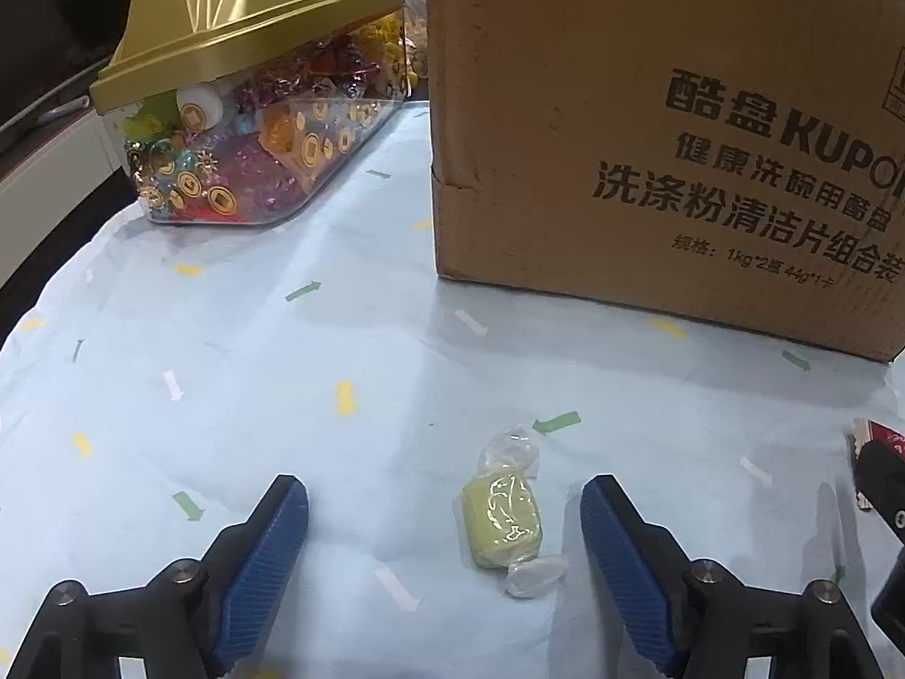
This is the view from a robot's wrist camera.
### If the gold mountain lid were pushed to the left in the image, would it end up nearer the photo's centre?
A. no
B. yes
A

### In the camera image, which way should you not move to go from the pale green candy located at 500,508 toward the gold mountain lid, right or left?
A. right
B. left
A

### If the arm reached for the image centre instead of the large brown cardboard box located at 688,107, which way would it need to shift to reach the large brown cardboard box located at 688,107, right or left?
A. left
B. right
B

